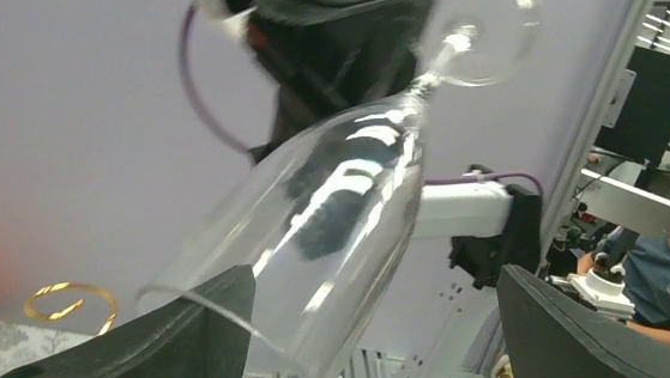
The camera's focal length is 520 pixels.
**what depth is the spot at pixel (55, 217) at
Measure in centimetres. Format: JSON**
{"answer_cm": 87.6}

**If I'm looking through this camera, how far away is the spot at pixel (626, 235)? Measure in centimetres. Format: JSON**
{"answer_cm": 145.5}

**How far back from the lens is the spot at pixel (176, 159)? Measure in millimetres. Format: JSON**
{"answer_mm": 858}

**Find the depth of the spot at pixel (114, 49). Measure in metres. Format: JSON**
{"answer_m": 0.805}

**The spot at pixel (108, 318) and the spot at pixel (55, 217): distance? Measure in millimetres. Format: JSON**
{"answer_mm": 188}

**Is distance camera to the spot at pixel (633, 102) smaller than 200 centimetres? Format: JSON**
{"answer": true}

